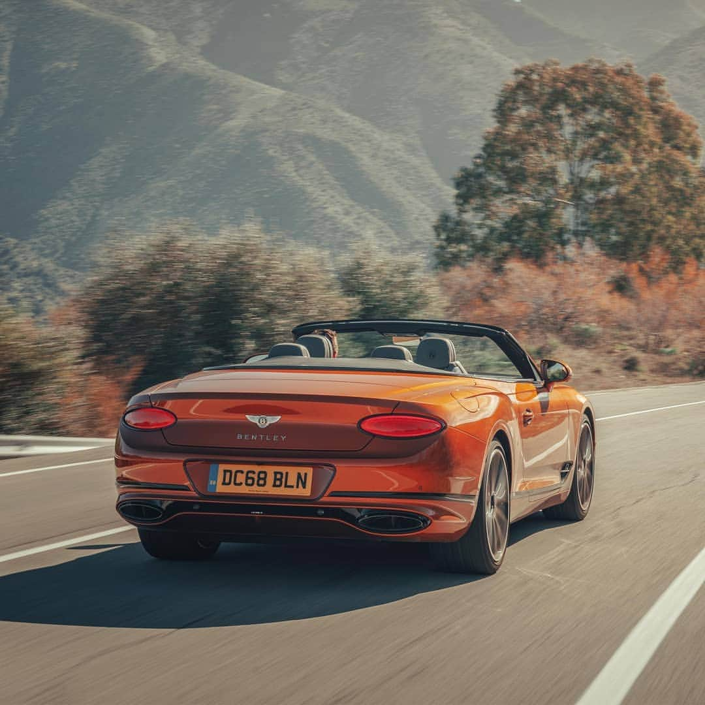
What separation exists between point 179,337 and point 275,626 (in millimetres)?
13913

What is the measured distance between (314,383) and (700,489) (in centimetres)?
501

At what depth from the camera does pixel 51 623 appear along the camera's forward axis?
505 centimetres

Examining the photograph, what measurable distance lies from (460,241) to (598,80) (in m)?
8.18

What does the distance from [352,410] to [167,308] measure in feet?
43.6

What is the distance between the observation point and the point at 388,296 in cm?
2350

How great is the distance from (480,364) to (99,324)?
5930 millimetres

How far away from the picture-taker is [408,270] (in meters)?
24.0

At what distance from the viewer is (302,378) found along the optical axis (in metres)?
6.04

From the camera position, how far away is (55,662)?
4.45 meters

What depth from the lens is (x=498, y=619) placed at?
521cm

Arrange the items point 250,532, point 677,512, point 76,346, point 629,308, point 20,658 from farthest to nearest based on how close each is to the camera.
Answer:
point 629,308
point 76,346
point 677,512
point 250,532
point 20,658

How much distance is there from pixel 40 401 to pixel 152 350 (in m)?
3.61

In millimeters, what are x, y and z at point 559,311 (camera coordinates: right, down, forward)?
(6460, -1272, 36625)

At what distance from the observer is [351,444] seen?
557cm

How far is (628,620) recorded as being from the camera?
17.3ft

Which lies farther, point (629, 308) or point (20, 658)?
point (629, 308)

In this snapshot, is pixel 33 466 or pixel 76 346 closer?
pixel 33 466

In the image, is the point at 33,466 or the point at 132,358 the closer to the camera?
the point at 33,466

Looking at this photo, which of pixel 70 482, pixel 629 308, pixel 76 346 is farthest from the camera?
pixel 629 308

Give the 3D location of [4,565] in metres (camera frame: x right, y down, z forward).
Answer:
(-1.91, 1.17, 6.43)

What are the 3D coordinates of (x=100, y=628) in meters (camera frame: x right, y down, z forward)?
(-1.06, 1.17, 4.96)

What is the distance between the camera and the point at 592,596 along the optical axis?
574 cm
